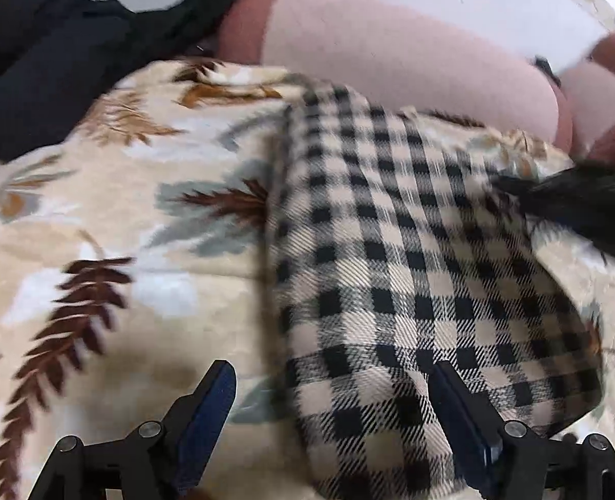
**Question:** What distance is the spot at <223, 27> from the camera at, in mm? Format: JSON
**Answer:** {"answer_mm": 452}

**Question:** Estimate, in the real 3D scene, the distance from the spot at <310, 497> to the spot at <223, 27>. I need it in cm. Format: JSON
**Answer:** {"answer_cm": 64}

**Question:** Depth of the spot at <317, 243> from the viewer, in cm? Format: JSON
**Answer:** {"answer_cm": 17}

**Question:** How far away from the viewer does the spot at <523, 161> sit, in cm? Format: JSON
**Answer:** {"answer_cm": 48}

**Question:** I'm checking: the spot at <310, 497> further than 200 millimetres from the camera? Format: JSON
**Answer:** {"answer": false}

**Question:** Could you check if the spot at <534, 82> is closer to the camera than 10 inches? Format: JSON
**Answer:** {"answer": false}

